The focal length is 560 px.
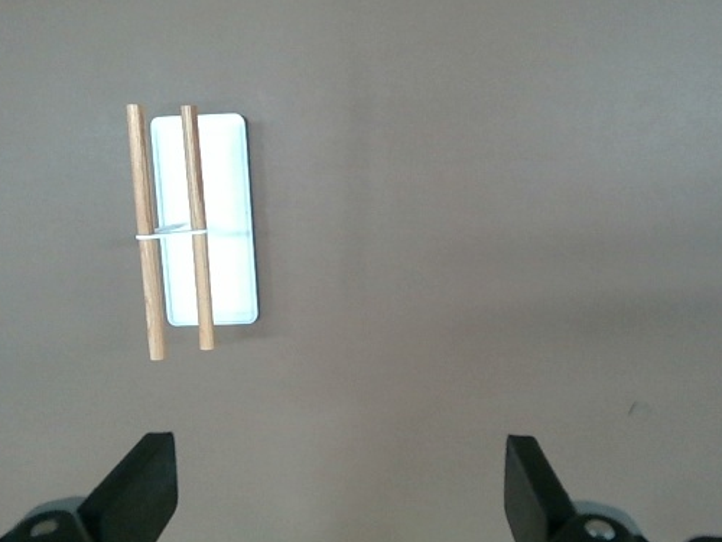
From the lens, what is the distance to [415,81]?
2.046ft

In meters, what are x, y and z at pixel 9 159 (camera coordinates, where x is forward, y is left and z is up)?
(0.650, 0.407, 0.129)

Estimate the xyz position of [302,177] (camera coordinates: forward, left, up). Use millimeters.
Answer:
(644, 67, 108)

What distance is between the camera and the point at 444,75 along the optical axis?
2.040ft

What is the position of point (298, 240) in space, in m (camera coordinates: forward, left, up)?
(0.656, 0.073, 0.036)

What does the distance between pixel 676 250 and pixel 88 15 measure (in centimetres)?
72.5

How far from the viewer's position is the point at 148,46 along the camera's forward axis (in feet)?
2.053

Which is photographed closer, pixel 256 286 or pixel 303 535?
pixel 256 286

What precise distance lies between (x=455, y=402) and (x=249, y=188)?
35.4 cm

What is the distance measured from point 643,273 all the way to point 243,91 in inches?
20.10

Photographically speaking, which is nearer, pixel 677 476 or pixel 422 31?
pixel 422 31

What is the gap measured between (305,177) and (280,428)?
12.07 inches

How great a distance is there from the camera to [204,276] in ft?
1.848

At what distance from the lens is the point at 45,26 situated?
62.6 cm

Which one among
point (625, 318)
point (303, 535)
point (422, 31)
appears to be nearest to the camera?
point (422, 31)

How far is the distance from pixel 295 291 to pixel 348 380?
127 mm

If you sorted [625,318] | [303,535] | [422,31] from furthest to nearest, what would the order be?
[303,535] → [625,318] → [422,31]

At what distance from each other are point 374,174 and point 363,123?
58 millimetres

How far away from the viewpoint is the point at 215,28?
62.0 cm

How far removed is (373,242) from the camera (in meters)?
0.654

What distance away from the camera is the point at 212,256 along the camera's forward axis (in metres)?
0.656

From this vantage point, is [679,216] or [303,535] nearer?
[679,216]

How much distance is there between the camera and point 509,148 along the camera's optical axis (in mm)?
632
